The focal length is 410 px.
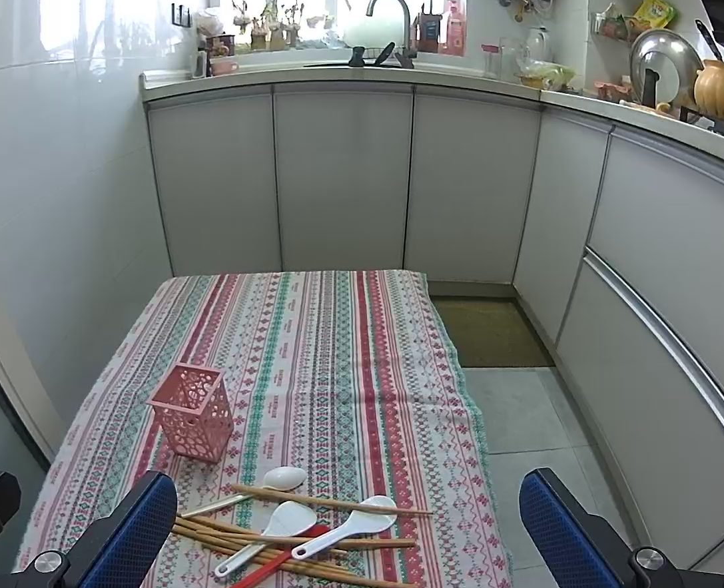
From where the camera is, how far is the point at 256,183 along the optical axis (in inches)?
47.89

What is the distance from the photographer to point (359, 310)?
792 mm

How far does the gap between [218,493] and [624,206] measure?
3.068 ft

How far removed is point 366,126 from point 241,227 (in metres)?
0.509

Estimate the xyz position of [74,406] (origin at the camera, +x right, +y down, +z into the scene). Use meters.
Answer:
(-0.647, 0.228, 0.731)

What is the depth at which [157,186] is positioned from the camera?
119.4 centimetres

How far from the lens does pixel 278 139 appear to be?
45.46 inches

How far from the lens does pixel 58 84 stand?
0.619m

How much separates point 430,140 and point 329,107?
0.313m

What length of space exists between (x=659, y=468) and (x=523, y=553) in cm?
32.3

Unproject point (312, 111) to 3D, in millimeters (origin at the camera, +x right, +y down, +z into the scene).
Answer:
(-140, -540, 1117)

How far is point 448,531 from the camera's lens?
15.73 inches

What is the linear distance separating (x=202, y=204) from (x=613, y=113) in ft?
3.883

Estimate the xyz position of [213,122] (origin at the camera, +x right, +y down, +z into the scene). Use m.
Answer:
(-0.437, -0.531, 1.112)

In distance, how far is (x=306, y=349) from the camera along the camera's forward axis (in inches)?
27.04

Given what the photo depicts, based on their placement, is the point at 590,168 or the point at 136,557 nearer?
the point at 136,557

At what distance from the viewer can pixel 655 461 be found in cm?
60.4

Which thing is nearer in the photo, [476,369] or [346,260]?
[476,369]

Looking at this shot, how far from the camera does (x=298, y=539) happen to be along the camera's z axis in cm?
37.3

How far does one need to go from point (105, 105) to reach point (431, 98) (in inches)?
35.35

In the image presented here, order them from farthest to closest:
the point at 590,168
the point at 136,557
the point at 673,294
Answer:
the point at 590,168 > the point at 673,294 > the point at 136,557

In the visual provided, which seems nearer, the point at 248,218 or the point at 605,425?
the point at 605,425

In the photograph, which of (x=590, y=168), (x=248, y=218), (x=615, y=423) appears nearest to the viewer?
(x=615, y=423)
